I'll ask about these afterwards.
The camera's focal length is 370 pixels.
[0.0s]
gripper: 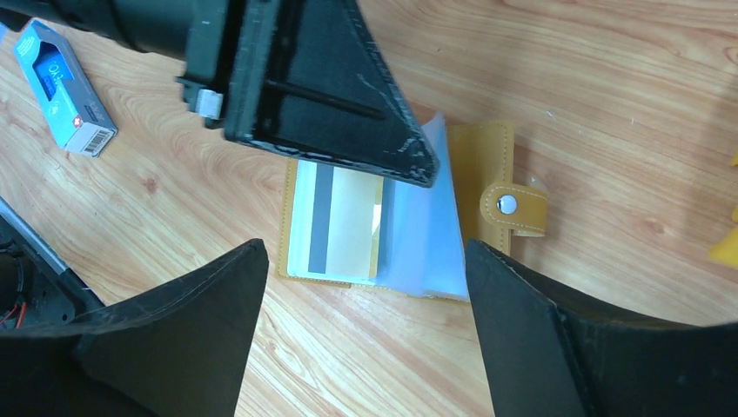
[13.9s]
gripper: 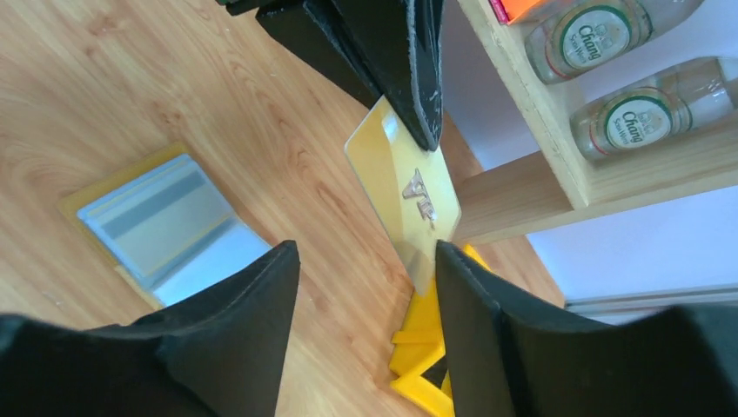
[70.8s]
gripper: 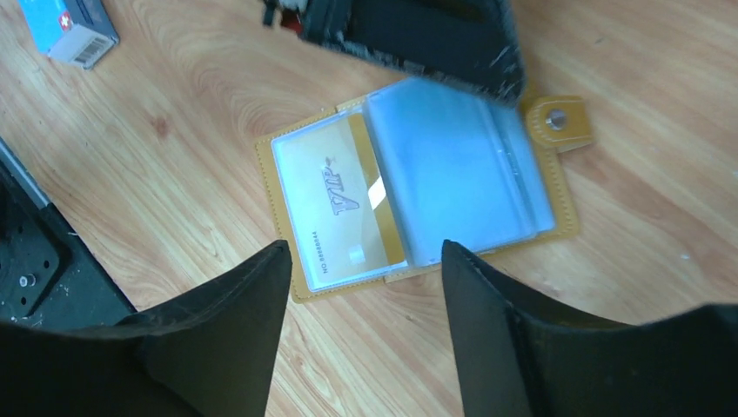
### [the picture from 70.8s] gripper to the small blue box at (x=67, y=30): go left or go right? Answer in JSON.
{"value": "left"}

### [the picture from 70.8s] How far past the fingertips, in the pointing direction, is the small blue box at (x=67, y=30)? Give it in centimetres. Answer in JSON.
{"value_cm": 16.5}

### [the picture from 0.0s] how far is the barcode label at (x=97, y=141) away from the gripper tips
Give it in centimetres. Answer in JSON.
{"value_cm": 33.2}

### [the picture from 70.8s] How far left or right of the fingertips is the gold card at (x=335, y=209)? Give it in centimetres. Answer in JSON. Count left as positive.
{"left_cm": 1.1}

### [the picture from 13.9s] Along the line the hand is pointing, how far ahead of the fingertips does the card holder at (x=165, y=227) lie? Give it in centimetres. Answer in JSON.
{"value_cm": 9.1}

